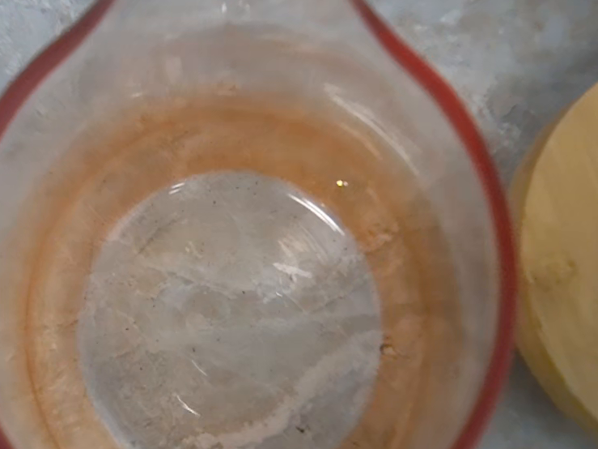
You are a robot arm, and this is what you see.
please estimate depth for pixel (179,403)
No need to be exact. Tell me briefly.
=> Maybe 145 mm.
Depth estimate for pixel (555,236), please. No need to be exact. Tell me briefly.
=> Roughly 146 mm.
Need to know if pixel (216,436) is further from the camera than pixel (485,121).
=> No
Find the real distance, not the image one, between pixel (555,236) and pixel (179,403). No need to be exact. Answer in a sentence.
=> It comes to 104 mm.
